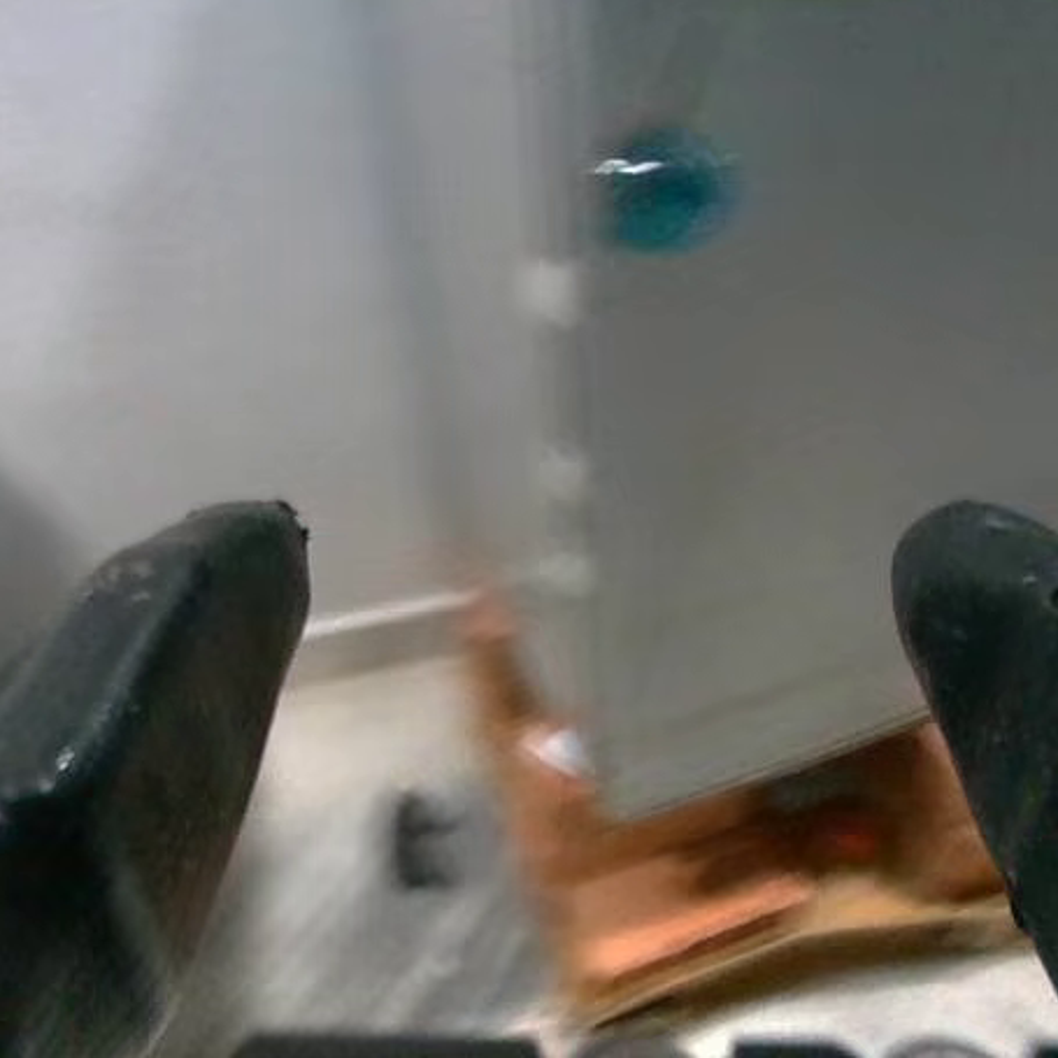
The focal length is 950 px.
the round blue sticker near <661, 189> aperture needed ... 68 mm
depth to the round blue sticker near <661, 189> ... 470 mm
